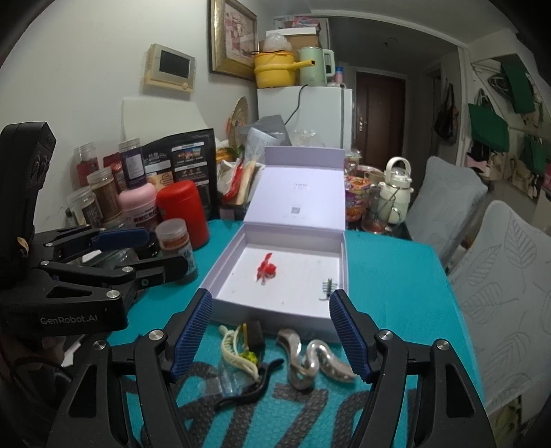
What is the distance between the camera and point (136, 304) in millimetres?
338

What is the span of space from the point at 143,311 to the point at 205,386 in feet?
0.632

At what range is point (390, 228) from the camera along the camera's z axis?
49.8cm

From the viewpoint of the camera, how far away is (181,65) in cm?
50.8

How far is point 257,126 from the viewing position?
2.195 ft

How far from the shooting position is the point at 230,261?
411 millimetres

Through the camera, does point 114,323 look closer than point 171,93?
Yes

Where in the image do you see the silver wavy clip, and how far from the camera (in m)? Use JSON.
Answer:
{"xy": [310, 358], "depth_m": 0.223}

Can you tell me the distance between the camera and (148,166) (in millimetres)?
460

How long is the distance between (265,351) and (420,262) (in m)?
0.379

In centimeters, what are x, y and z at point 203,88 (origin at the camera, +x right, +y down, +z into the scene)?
(-27.6, -59.7, 68.1)

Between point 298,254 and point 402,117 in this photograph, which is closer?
point 298,254

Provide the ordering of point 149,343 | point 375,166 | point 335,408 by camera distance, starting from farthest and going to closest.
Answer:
point 375,166 → point 335,408 → point 149,343

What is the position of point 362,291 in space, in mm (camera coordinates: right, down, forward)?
(167, 103, 355)

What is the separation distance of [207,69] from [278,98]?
0.421 m

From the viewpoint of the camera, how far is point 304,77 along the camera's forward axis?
0.881 meters

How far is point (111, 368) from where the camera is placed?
50 mm

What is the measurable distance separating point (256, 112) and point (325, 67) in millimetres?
509
